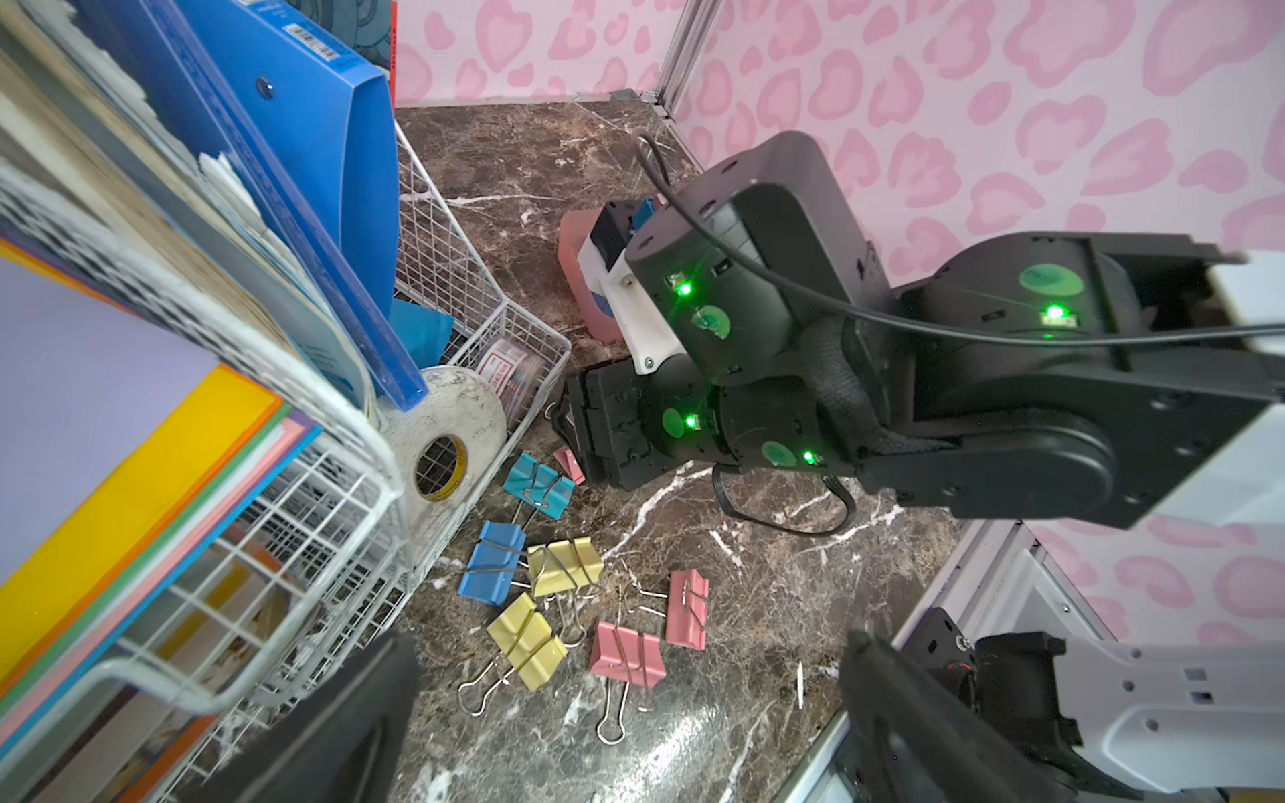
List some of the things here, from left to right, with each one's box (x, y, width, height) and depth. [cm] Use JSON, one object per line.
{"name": "white tape roll", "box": [379, 366, 128, 200], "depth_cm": 32.9}
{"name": "yellow binder clip", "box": [457, 593, 111, 124], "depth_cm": 30.9}
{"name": "blue binder clip", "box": [458, 521, 68, 85], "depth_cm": 31.7}
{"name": "yellow binder clip", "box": [527, 537, 77, 59], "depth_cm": 33.3}
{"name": "pink binder clip", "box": [589, 622, 77, 123], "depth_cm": 32.4}
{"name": "pink binder clip", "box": [630, 569, 79, 81], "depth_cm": 35.4}

